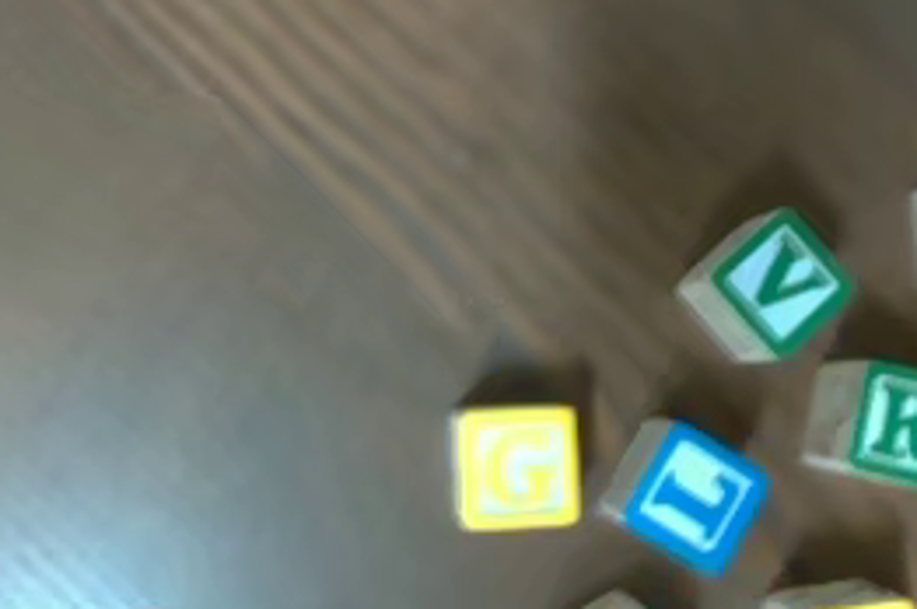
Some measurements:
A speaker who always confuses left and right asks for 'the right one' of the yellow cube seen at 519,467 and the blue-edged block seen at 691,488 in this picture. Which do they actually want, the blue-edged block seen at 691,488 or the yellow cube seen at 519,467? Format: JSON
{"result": "the yellow cube"}

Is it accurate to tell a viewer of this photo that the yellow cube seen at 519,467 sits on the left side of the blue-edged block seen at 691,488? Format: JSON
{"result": "yes"}

